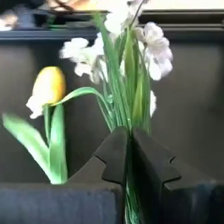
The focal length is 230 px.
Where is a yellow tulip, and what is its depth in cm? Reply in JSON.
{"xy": [49, 86], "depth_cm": 27.5}
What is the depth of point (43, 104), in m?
0.268
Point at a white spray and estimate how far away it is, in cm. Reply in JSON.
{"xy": [125, 62], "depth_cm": 12.1}
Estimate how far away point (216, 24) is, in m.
0.381
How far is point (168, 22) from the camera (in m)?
0.405
